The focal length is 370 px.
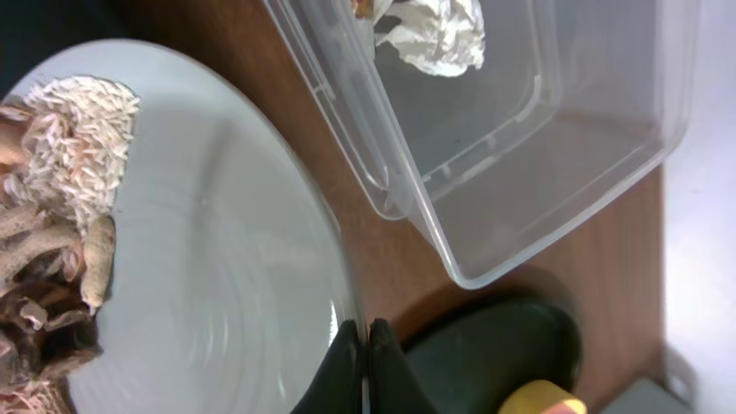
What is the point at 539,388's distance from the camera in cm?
48.3

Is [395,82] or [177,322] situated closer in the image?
[177,322]

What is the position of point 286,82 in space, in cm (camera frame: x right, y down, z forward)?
(-5.2, -7.9, 23.4)

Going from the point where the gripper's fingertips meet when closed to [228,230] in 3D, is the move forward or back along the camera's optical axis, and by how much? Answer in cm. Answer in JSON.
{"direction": "forward", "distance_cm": 3.2}

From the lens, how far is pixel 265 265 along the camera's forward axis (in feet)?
0.401

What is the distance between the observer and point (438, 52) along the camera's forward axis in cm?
23.6

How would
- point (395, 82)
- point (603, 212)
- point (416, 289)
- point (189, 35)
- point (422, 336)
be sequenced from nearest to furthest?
point (189, 35) < point (395, 82) < point (416, 289) < point (422, 336) < point (603, 212)

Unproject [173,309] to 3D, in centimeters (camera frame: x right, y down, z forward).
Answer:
(-7.1, 3.7, 13.4)

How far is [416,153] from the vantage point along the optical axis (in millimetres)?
290

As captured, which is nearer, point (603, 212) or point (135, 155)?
point (135, 155)

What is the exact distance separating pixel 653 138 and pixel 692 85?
176 millimetres

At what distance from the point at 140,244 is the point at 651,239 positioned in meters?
0.582

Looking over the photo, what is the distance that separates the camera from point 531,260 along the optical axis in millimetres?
406

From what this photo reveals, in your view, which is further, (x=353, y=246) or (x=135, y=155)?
(x=353, y=246)

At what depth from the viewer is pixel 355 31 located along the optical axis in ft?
0.469

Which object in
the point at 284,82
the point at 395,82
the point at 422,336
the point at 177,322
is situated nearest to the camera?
the point at 177,322

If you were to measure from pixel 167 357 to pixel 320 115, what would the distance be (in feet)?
0.554

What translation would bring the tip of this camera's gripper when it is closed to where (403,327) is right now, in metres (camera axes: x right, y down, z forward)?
(0.034, 0.083, 0.269)

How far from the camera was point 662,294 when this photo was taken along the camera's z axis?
56.7cm

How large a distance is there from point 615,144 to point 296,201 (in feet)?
0.843

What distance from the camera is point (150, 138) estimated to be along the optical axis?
0.438 ft

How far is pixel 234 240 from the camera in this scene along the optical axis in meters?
0.127

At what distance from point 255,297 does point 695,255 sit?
579 mm

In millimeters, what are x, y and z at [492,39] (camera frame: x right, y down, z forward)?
(93, -126, 278)

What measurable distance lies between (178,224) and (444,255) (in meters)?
0.129

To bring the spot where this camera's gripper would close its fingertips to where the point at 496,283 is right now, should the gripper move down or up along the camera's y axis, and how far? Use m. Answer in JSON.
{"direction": "down", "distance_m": 0.046}

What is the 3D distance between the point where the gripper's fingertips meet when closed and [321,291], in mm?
23
